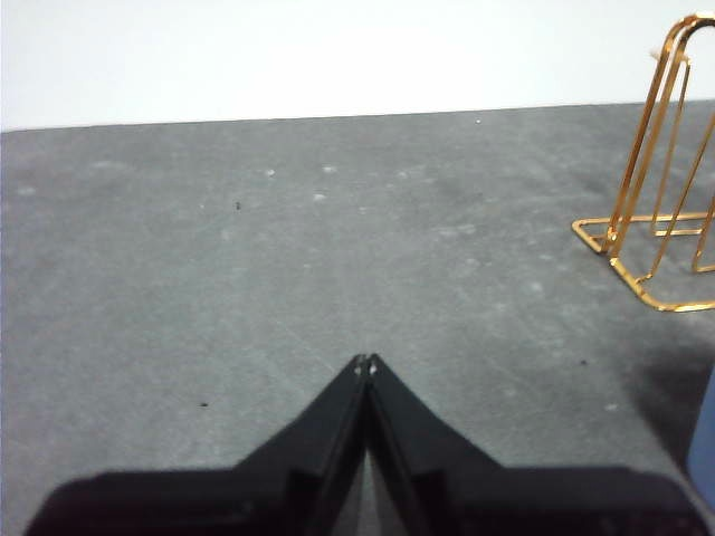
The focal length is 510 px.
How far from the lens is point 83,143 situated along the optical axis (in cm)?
61.2

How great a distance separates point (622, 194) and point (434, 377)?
0.210 m

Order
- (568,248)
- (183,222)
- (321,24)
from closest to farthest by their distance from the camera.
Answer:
(568,248) < (183,222) < (321,24)

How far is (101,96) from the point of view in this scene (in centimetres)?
64.9

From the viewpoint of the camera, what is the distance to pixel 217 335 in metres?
0.322

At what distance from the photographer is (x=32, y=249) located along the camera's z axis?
1.341 ft

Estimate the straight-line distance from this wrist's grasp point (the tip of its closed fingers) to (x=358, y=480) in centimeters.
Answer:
2.6

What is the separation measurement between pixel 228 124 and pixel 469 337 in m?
0.492

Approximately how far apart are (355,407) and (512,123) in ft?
2.120

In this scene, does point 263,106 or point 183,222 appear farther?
point 263,106

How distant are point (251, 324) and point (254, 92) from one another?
0.448 meters

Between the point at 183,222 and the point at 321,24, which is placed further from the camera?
the point at 321,24

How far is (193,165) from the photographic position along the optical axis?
1.823 ft

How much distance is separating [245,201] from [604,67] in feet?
1.926

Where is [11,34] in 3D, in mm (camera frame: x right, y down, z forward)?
(-417, -277, 594)

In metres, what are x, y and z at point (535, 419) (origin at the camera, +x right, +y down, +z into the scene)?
(0.089, 0.079, 0.267)

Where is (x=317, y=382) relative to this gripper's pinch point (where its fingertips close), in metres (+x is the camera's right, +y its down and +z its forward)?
(-0.027, 0.038, 0.157)

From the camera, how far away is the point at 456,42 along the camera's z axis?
694 millimetres

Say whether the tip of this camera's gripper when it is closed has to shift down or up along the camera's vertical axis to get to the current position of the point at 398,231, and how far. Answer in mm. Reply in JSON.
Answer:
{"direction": "up", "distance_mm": 59}

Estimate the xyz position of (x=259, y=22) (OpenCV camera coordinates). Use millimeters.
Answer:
(-132, -307, 637)

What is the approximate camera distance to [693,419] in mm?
267

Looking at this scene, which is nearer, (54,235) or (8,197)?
(54,235)

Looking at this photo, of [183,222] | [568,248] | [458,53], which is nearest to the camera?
[568,248]

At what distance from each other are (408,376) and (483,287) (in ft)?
0.354

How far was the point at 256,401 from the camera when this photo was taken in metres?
0.277

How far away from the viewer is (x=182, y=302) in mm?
352

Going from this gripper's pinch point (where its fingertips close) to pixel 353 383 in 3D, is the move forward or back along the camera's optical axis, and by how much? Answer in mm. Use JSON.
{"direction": "back", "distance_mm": 22}
